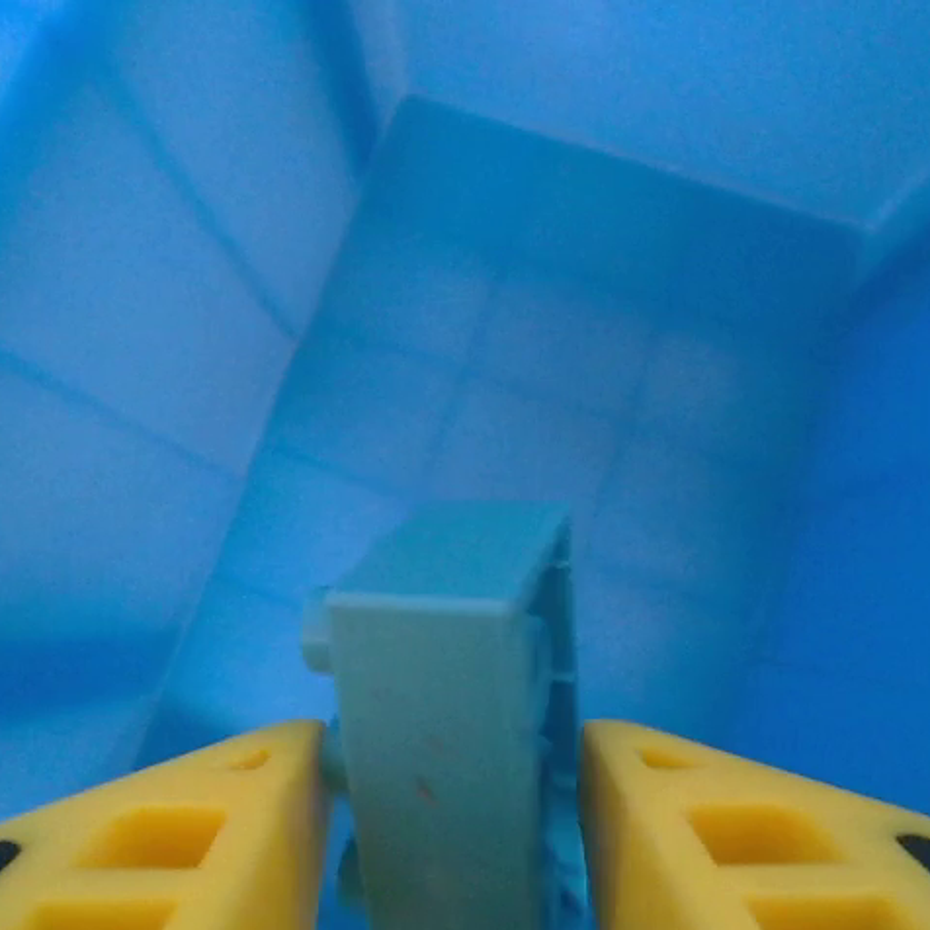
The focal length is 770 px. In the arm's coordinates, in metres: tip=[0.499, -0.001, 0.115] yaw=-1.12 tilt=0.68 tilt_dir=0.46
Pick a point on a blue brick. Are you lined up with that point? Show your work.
Blue brick: pixel (450, 626)
Where the gripper would land if it went straight down: (454, 761)
Error right in the image ≈ -0.001 m
Error up in the image ≈ 0.015 m
Image right, in the arm's axes = (cos(yaw), sin(yaw)) = (cos(-1.12), sin(-1.12)) = (0.436, -0.900)
Image up, in the arm's axes = (-sin(yaw), cos(yaw)) = (0.900, 0.436)
Move = error right × image right + error up × image up = -0.001 × (0.436, -0.900) + 0.015 × (0.900, 0.436) = (0.013, 0.007) m
Goal = tip + move = (0.499, -0.001) + (0.013, 0.007) = (0.512, 0.006) m
Length of the move = √(0.013² + 0.007²) = 0.015 m
Lined up (within 0.02 m)? 0.015 < 0.02, so yes
